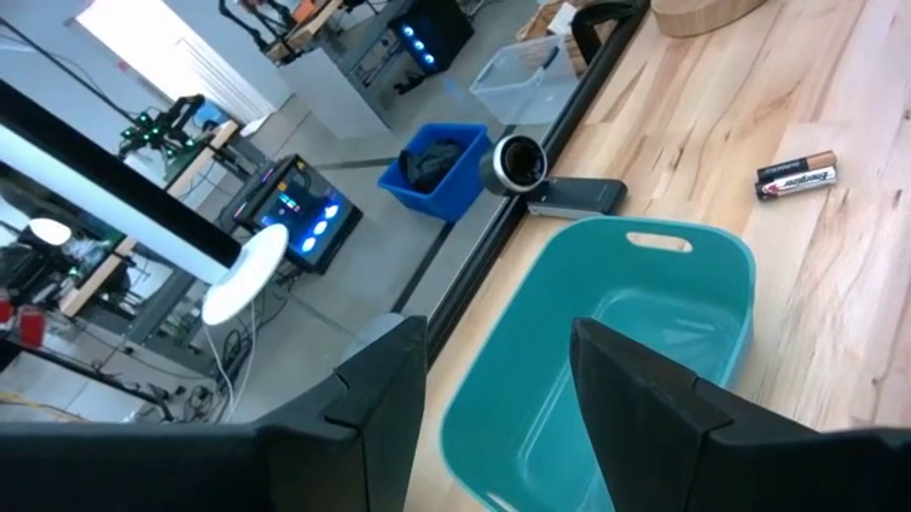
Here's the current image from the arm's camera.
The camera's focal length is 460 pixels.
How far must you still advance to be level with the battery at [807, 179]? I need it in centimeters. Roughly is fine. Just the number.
24
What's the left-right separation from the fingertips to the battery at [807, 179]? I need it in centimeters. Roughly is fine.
right: 24
